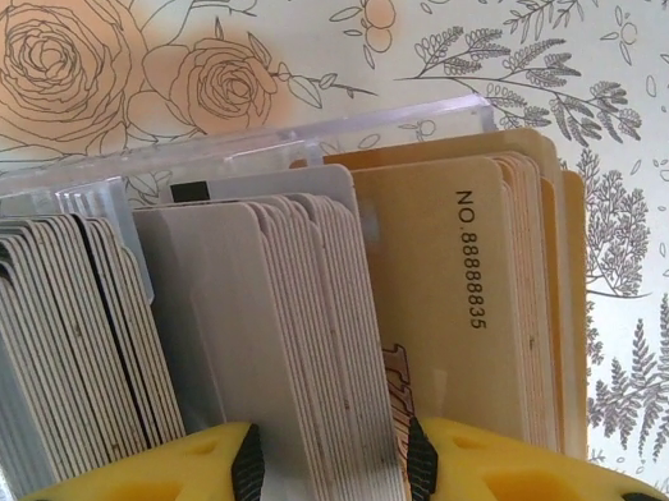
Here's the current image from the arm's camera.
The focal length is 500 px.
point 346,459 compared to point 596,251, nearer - Point 346,459
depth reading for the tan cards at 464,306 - 99mm
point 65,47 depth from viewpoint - 118mm
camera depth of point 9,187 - 118mm
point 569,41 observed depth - 180mm
